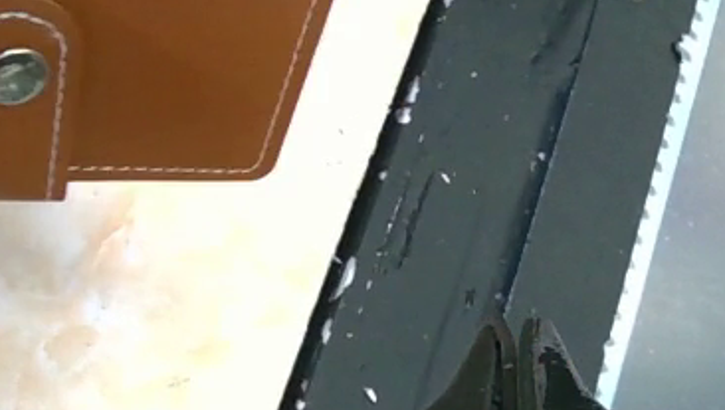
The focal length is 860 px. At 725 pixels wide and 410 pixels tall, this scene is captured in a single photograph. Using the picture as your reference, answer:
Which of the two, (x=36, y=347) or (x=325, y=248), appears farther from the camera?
(x=325, y=248)

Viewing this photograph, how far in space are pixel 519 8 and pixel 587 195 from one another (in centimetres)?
7.5

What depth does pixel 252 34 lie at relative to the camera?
15.4cm

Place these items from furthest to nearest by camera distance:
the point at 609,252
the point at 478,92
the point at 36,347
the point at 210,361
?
1. the point at 609,252
2. the point at 478,92
3. the point at 210,361
4. the point at 36,347

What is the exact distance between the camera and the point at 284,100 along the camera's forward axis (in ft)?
0.550

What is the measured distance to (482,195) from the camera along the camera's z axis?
1.005 ft

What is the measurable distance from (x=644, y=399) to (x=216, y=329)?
179 millimetres

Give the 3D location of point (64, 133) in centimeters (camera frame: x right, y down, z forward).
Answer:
(-4.8, -1.1, 15.1)

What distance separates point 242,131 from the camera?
6.63 inches

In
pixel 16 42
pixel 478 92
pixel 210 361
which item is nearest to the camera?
pixel 16 42

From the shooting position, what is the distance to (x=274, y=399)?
26.8 centimetres

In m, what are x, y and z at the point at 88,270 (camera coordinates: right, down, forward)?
(-0.072, 0.018, 0.246)

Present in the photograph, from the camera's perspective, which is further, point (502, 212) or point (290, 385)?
point (502, 212)

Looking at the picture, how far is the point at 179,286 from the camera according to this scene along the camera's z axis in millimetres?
257

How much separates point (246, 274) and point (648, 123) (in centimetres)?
17.9

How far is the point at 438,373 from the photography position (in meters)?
0.293

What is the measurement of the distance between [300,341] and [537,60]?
13.8 cm

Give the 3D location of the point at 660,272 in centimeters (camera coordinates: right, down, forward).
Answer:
(12.5, 2.8, 34.4)

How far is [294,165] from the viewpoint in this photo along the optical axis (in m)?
0.275

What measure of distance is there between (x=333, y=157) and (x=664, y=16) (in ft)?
0.544

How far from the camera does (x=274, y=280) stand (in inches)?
10.65

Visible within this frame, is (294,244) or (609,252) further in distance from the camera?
(609,252)

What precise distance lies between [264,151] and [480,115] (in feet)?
0.488
